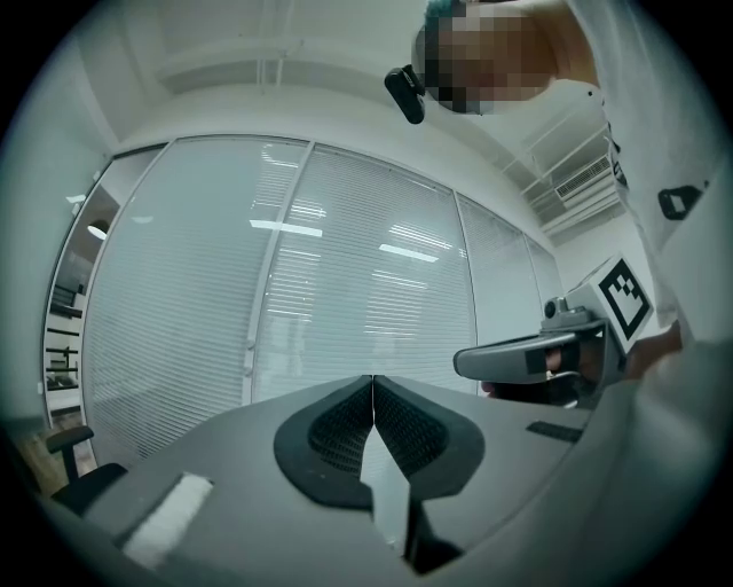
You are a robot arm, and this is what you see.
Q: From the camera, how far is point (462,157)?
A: 57.4 in
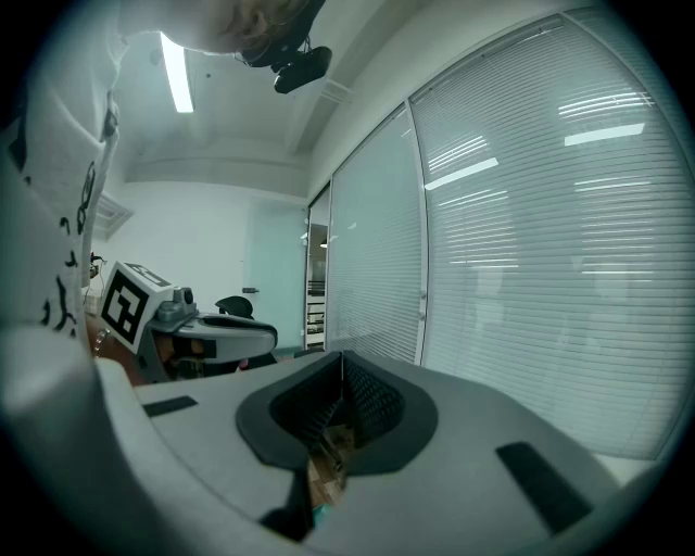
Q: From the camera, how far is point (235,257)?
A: 77.1 in
